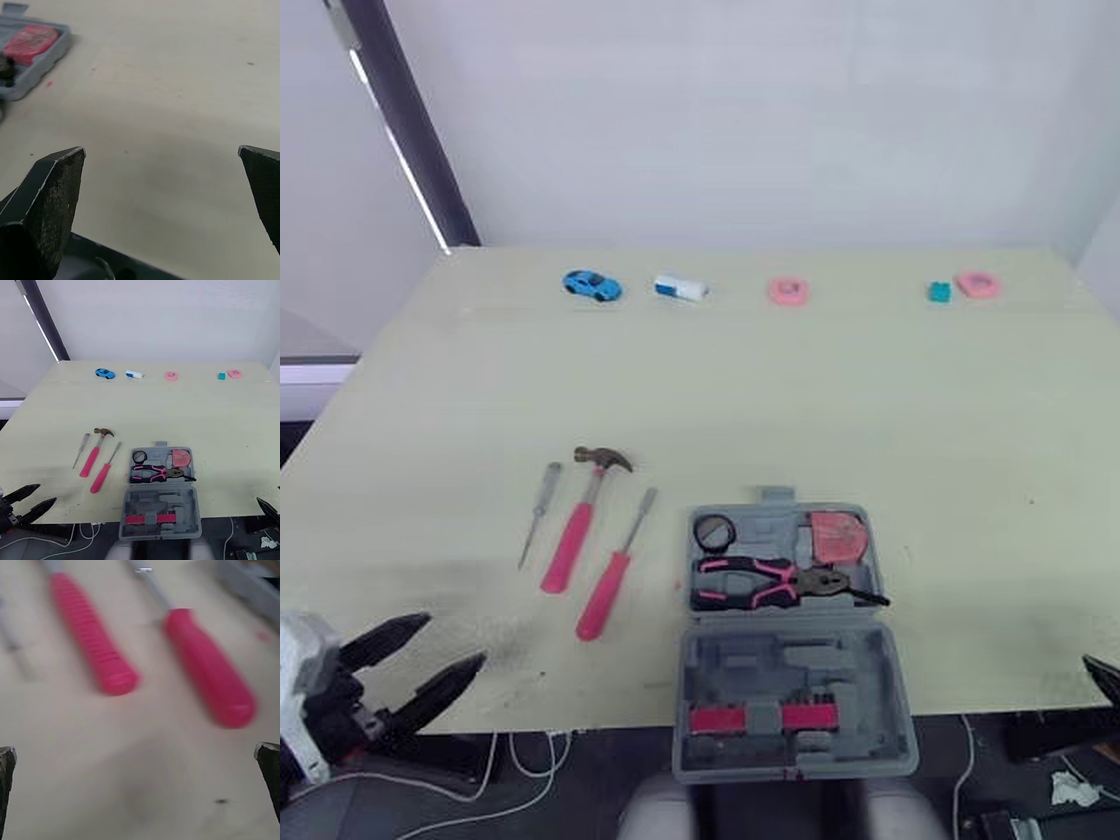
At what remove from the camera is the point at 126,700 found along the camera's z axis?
181mm

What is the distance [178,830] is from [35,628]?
0.420ft

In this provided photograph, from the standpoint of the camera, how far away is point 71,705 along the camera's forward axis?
0.169 m

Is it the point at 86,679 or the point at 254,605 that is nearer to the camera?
the point at 86,679

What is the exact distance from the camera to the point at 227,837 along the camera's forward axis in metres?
0.150

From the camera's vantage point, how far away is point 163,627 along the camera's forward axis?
0.223m

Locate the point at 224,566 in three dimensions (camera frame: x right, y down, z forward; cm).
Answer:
(5.8, -9.2, 26.0)

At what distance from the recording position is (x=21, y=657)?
0.180 m

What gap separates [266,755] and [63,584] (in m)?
0.159

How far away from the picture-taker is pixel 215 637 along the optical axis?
22.8cm

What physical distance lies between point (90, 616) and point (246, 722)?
0.330 ft

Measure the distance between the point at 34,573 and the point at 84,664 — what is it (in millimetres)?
78

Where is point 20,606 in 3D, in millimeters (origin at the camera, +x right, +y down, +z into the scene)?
(-68, -53, 201)

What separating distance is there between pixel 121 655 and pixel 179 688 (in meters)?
0.036

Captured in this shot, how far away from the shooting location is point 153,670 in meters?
0.199

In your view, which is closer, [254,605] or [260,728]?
[260,728]

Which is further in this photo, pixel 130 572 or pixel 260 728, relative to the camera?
pixel 130 572

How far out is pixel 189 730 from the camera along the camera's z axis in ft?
0.581

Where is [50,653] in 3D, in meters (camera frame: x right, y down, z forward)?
(-0.047, -0.025, 0.187)

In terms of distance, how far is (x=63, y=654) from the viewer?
0.189 meters

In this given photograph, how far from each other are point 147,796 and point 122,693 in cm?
5.6
